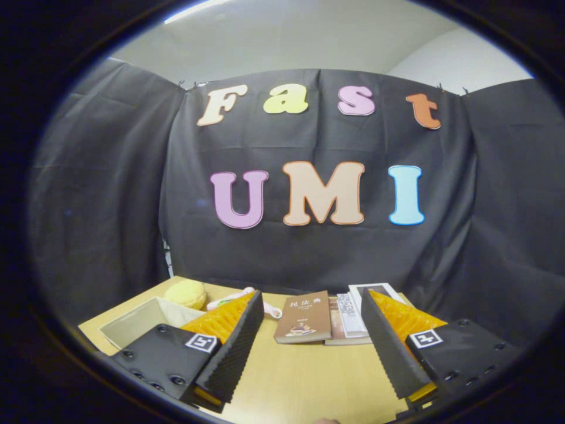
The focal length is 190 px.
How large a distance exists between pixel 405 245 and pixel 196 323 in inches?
35.66

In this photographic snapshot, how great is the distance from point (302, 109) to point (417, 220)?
0.85m

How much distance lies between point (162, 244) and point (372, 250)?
1.17 metres

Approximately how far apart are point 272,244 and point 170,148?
916 millimetres

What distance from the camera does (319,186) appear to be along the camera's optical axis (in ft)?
2.79

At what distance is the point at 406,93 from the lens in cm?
70.7

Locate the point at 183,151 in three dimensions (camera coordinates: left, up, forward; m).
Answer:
(0.608, 0.411, 1.000)

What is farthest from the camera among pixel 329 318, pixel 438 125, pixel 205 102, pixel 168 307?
pixel 205 102

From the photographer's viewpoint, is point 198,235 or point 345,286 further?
point 198,235

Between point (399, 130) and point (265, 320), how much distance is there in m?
1.11

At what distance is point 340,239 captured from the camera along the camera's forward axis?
836 millimetres

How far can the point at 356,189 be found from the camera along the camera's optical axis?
81.0cm

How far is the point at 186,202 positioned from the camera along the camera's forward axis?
0.99m

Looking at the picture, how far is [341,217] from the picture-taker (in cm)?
83.4

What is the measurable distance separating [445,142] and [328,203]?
2.438 feet

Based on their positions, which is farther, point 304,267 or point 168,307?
point 304,267

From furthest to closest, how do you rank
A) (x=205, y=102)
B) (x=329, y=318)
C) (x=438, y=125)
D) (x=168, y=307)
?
(x=205, y=102) → (x=438, y=125) → (x=329, y=318) → (x=168, y=307)

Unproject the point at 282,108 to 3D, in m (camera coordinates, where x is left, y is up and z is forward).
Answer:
(0.025, 0.623, 0.879)

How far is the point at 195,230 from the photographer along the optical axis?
3.234 ft

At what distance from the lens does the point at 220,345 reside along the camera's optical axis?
0.222 ft

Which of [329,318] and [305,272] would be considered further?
[305,272]

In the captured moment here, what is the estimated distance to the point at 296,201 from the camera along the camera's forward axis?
2.882ft

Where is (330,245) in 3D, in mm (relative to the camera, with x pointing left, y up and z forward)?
(-216, -174, 847)
